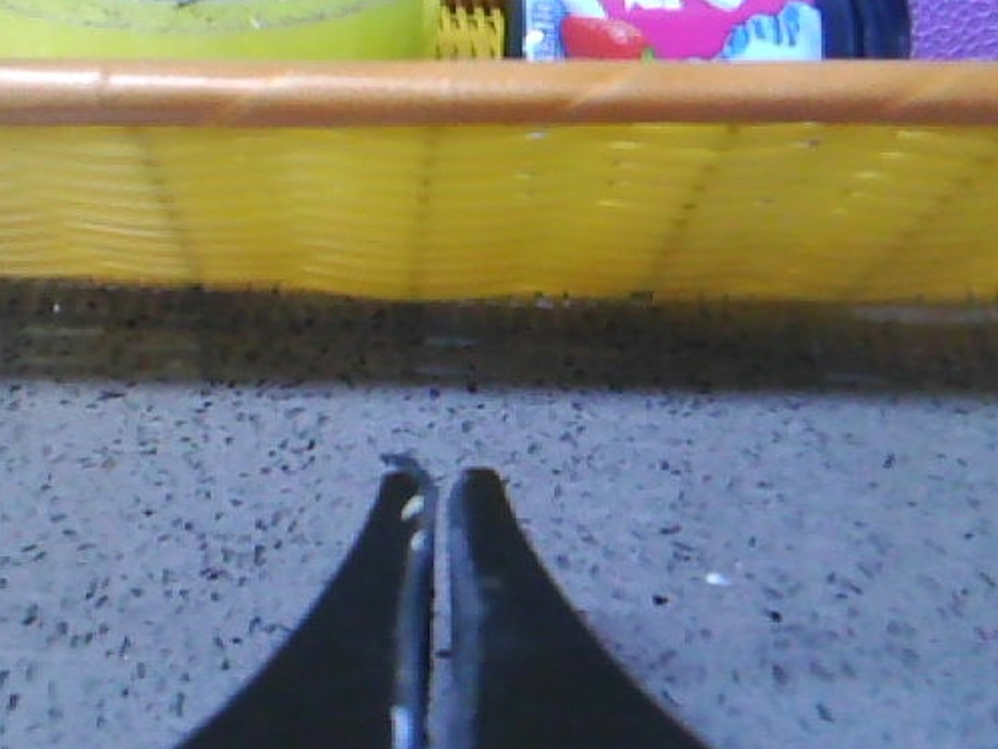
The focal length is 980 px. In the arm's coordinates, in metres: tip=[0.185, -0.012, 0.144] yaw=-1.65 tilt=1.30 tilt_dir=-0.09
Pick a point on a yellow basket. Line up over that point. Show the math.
Yellow basket: pixel (454, 177)
Where the gripper would land: (441, 713)
Offset right in the image ≈ 0.004 m
Offset up in the image ≈ 0.056 m
Image right, in the arm's axes = (cos(yaw), sin(yaw)) = (cos(-1.65), sin(-1.65)) = (-0.079, -0.997)
Image up, in the arm's axes = (-sin(yaw), cos(yaw)) = (0.997, -0.079)
Move = offset right * image right + offset up * image up = 0.004 * (-0.079, -0.997) + 0.056 * (0.997, -0.079) = (0.056, -0.008) m
New position = tip + move = (0.185, -0.012) + (0.056, -0.008) = (0.241, -0.020) m
Distance to move = sqrt(0.056^2 + (-0.008)^2) = 0.057 m
Lined up before moving (within 0.02 m)? 0.057 >= 0.02, so no
